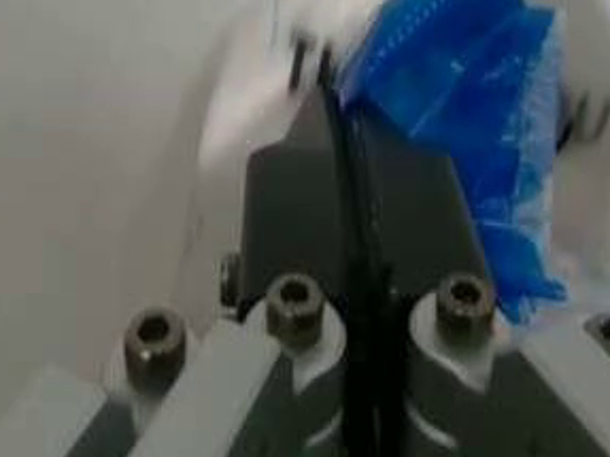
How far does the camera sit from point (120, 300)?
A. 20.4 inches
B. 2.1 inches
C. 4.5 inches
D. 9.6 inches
A.
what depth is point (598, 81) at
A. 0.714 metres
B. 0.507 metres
B.
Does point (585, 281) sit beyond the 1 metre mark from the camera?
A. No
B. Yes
A.
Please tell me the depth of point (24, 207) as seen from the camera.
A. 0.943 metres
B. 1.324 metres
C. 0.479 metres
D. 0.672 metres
C.
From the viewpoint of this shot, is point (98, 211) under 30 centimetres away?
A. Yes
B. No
B.
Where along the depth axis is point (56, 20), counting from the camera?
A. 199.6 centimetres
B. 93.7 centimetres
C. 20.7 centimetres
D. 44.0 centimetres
D.
